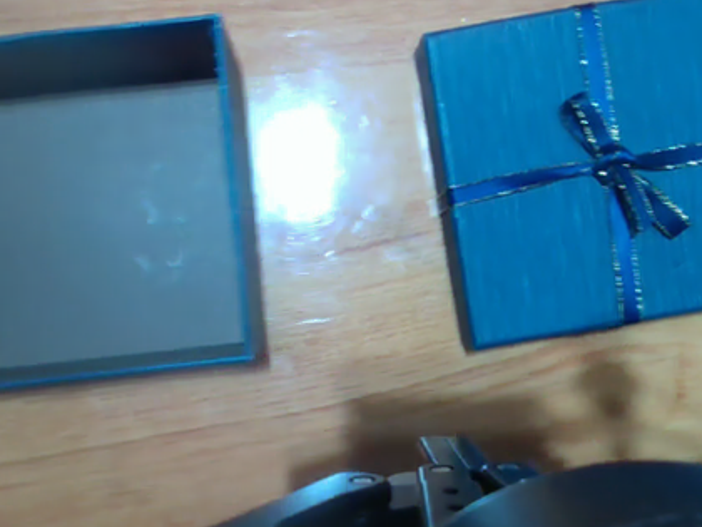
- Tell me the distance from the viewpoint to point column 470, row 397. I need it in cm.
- Approximately 39.0 cm.
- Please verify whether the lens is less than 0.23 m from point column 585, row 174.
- No.
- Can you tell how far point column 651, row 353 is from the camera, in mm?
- 393 mm or so.
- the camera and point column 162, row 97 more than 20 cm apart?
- Yes.
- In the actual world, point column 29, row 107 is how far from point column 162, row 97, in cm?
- Best guess: 6.8 cm.
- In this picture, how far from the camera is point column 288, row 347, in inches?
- Somewhere near 15.2 in.
